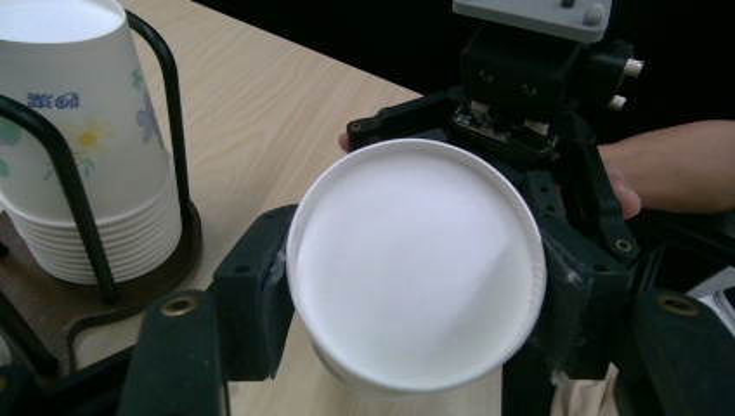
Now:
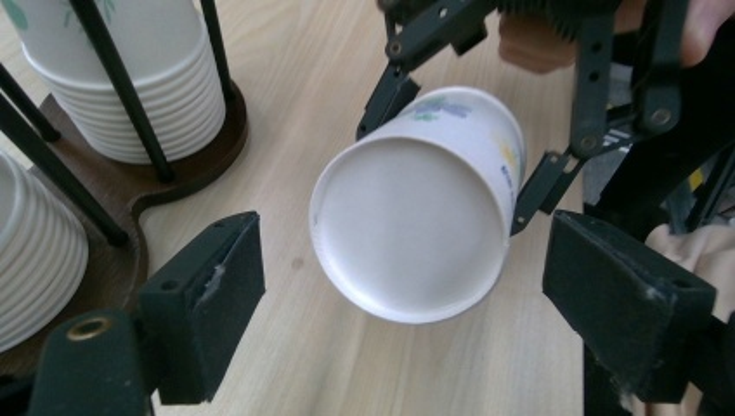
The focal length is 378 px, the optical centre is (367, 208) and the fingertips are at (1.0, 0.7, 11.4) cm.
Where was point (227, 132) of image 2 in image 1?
[180, 254]
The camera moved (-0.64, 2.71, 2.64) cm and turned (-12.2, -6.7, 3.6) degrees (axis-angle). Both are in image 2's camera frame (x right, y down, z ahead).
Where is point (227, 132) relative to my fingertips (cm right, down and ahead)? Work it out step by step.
Match in image 1: (180, 254)
Lens distortion: small
With the camera's turn undone = (180, 254) rotated by (12.2, 6.7, -3.6) degrees = (234, 183)
Parallax in y = 183 − 132 = 51 px
Pixels from centre = 183 − 208 = -25 px
Depth = (focal length × move down − pixels from centre × move ahead) / parallax = (378 × 2.71 − (-25) × 2.64) / 51 = (1024.38 − (-66)) / 51 = 1090.38 / 51 = 21.4 cm
Right of the camera = (x − centre x) × depth / focal length = (227 − 367) × 21.4 / 378 = -7.9 cm
Down from the camera = (y − centre y) × depth / focal length = (132 − 208) × 21.4 / 378 = -4.3 cm
From the fingertips = (right, down, depth) − fingertips = (-7.9, -4.3, 21.4) − (1.0, 0.7, 11.4) = (-8.9, -5.0, 10.0) cm
Would the fingertips close on that exact spot? no
